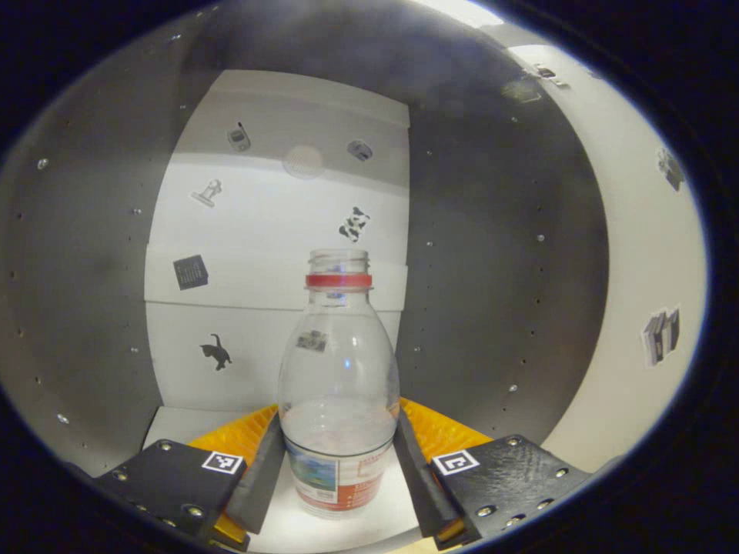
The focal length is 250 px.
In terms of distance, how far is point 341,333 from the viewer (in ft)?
0.309

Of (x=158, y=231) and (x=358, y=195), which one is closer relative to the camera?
(x=158, y=231)

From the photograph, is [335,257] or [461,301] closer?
[335,257]

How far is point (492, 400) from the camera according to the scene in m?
0.208

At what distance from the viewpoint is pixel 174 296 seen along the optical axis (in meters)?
0.218

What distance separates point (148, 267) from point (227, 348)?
0.496ft

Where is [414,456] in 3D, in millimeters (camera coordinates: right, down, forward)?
(21, 81, 72)

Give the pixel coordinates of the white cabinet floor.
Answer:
(309,531)

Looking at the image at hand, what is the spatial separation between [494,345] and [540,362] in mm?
59

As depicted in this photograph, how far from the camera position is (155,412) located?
17.1cm

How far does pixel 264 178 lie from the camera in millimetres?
271

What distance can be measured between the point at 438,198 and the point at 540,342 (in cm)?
24.2

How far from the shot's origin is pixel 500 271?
0.752ft

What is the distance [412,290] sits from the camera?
1.179 feet

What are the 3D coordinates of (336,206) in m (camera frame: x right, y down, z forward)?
(-0.043, -0.110, 0.322)

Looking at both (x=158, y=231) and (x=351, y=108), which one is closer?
(x=158, y=231)

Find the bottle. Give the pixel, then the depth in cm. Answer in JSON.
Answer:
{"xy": [339, 400], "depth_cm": 8.7}

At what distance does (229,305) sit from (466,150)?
0.371 metres

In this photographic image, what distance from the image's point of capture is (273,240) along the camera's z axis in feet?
0.923
